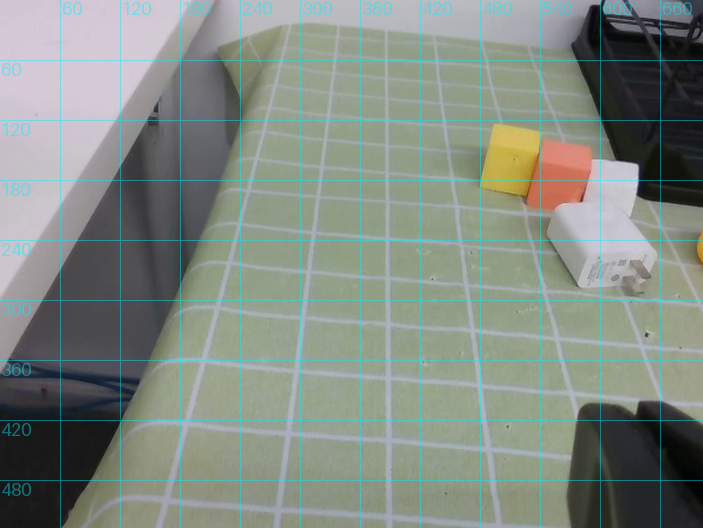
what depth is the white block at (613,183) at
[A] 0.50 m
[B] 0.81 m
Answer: [A] 0.50 m
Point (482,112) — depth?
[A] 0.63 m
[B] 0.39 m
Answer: [A] 0.63 m
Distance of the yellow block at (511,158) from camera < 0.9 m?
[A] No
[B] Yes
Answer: [B] Yes
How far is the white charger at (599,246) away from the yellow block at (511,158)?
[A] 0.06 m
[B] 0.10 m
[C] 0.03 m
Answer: [B] 0.10 m
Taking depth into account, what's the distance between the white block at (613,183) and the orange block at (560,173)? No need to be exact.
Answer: 0.04 m
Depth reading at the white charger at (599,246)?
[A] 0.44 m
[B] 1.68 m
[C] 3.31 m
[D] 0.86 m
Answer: [A] 0.44 m
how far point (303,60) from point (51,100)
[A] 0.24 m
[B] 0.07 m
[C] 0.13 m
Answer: [A] 0.24 m
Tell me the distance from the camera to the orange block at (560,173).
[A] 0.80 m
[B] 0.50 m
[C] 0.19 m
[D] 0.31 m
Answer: [B] 0.50 m
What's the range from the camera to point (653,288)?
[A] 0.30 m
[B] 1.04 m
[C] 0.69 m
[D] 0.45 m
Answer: [D] 0.45 m
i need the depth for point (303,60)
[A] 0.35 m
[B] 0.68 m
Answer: [B] 0.68 m
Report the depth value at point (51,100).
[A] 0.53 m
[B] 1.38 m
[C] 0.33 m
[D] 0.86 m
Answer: [A] 0.53 m
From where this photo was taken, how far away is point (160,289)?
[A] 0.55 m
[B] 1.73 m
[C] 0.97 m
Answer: [C] 0.97 m
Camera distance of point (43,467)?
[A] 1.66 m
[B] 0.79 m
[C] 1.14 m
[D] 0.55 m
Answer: [C] 1.14 m
